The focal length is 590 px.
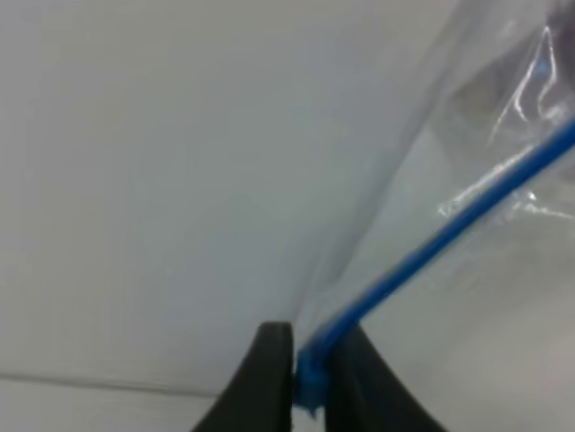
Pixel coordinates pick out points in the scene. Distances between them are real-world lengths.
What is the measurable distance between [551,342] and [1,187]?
21.9 cm

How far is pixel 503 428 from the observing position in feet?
0.66

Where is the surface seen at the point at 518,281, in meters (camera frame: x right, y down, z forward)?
(0.083, 0.024, 0.215)

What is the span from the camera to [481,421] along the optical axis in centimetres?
20.9

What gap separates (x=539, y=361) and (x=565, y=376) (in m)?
0.01

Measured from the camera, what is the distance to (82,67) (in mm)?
243

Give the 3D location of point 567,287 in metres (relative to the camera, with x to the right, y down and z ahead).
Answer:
(0.093, 0.024, 0.200)

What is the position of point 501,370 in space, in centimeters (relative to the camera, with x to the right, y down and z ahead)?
(7.5, 5.4, 21.0)

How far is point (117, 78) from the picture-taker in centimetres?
24.3

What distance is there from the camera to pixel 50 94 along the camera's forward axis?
24.5 cm

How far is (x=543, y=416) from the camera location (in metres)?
0.19

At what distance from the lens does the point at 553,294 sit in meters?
0.20

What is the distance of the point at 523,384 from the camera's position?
20.1 centimetres

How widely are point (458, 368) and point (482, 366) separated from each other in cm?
1.1

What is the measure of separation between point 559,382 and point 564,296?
2.8 cm

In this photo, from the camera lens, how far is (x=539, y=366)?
19.7 cm
